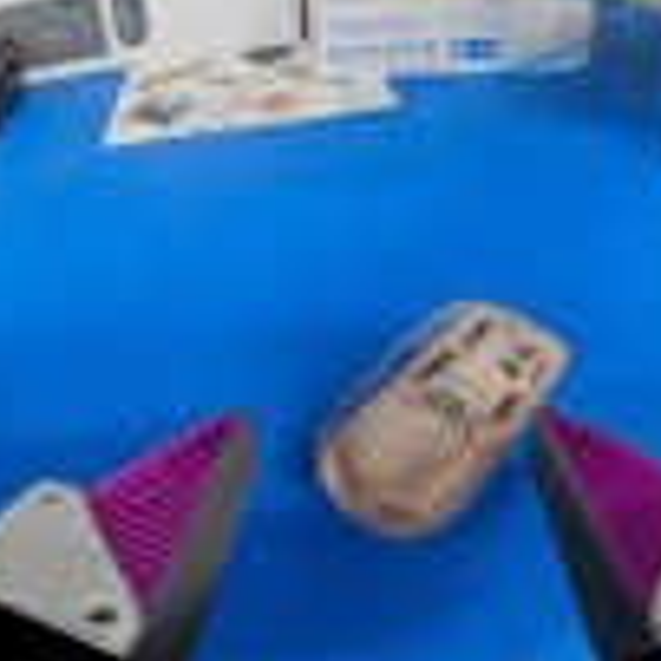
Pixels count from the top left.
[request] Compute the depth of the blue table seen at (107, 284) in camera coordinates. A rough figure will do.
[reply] The blue table seen at (107, 284) sits about 28 cm away.
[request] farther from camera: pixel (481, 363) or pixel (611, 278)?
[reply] Pixel (611, 278) is the more distant one.
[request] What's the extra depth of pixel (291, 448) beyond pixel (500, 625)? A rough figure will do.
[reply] Pixel (291, 448) sits 5 cm further back.
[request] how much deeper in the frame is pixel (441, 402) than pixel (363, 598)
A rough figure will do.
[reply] Approximately 3 cm.
